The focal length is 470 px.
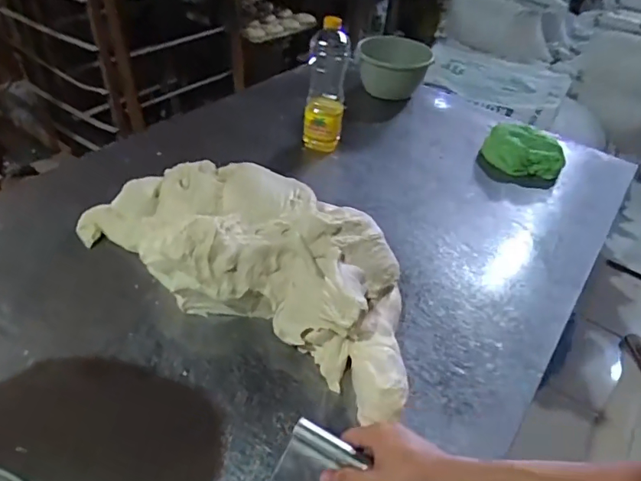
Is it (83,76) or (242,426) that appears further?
(83,76)

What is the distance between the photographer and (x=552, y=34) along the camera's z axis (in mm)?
1853

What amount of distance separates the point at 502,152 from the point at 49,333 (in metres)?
0.92

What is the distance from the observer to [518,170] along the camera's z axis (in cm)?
101.9

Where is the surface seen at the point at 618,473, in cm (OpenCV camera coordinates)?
(25.3, 19.8, 38.9)

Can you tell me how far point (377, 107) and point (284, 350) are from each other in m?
0.78

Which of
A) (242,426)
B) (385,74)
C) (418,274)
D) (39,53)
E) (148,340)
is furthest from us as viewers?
(39,53)

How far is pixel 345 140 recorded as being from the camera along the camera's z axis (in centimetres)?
112.1

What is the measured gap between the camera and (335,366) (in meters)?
0.62

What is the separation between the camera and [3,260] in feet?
2.38

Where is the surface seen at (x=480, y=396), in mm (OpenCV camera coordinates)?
(214, 208, 618)

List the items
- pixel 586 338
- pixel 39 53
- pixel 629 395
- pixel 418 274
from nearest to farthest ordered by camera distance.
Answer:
pixel 418 274 → pixel 629 395 → pixel 586 338 → pixel 39 53

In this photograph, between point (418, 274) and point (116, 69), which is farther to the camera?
point (116, 69)

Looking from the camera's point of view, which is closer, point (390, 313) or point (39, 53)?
point (390, 313)

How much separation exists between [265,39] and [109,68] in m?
0.82

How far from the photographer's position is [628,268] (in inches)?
86.75

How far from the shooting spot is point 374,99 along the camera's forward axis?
126.3 centimetres

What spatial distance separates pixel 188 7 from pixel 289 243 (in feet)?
6.16

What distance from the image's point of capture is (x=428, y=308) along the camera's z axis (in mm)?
715

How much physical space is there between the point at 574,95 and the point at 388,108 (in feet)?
2.33

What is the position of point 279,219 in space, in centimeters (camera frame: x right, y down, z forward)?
(-5.7, -3.0, 66.1)

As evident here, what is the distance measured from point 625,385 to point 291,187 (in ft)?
5.18

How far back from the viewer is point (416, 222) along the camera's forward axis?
2.852 ft
